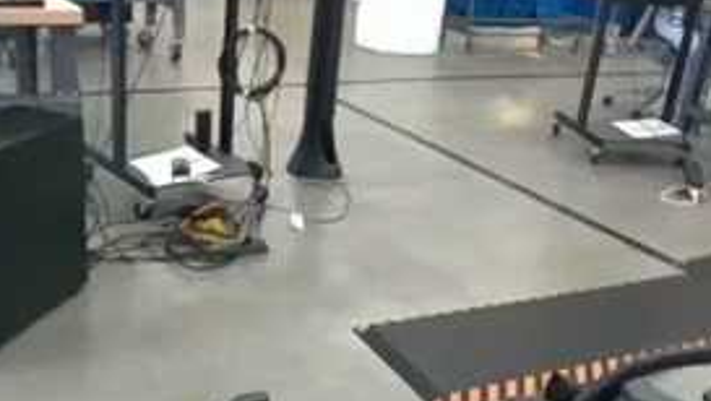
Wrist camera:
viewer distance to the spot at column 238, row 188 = 348 centimeters
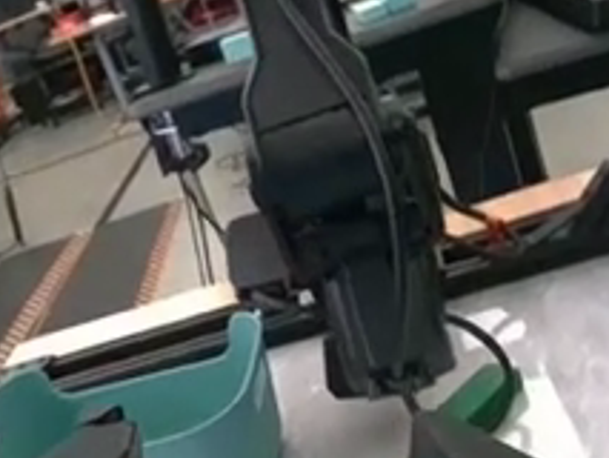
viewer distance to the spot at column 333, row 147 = 43 centimeters
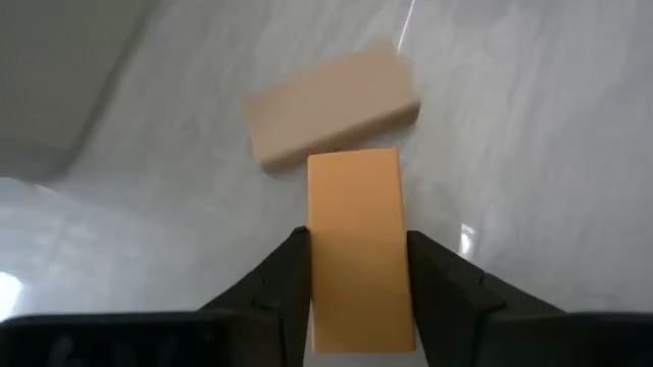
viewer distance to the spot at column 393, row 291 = 10 centimeters
